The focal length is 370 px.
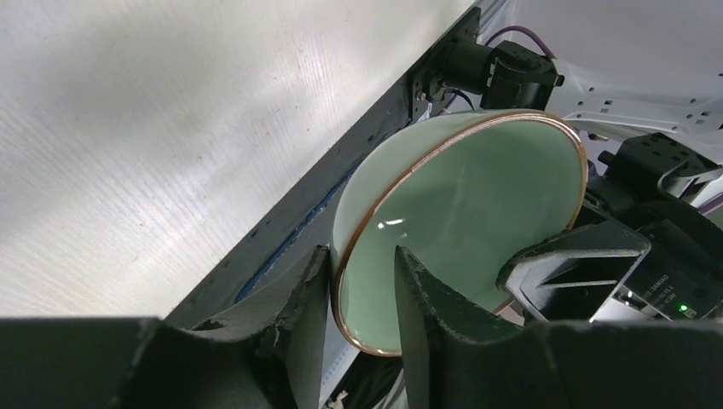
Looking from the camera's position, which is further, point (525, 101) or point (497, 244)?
point (525, 101)

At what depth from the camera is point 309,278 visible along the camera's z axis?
0.341 feet

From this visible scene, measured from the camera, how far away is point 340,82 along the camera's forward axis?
1.090ft

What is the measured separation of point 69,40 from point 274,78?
12.6 centimetres

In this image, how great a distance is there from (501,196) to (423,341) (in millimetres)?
124

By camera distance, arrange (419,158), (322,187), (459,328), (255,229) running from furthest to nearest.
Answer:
(322,187), (255,229), (419,158), (459,328)

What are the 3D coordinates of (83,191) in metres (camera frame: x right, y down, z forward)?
(-0.147, -0.009, 0.190)

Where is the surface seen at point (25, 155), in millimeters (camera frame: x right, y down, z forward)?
(-152, -24, 162)

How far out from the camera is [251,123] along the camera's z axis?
266mm

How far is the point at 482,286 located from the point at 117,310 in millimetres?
231

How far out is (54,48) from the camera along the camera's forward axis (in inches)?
6.08

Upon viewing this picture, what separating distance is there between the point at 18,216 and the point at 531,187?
0.796 feet

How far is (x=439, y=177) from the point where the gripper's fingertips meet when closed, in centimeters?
5.1

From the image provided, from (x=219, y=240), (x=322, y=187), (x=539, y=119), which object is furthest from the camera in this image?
(x=322, y=187)

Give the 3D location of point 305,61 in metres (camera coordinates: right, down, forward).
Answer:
(-0.047, -0.113, 0.284)

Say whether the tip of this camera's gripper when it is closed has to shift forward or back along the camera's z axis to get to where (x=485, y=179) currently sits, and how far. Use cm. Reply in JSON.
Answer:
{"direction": "forward", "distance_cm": 2.4}

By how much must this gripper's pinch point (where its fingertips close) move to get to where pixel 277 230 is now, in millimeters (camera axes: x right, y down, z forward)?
(-85, 2, 206)

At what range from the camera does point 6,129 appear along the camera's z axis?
153mm

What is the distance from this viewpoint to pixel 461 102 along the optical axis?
0.61 m

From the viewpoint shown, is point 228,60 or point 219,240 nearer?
point 228,60

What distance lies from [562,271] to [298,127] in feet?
0.73

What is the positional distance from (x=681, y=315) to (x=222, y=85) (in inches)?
12.48

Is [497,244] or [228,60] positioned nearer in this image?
[497,244]

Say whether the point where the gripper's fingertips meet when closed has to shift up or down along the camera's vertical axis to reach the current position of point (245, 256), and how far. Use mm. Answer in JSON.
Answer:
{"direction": "down", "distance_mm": 24}

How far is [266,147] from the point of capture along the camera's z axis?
28.9 cm

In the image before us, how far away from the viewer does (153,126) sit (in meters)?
0.21

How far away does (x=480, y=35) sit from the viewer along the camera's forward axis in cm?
57.8
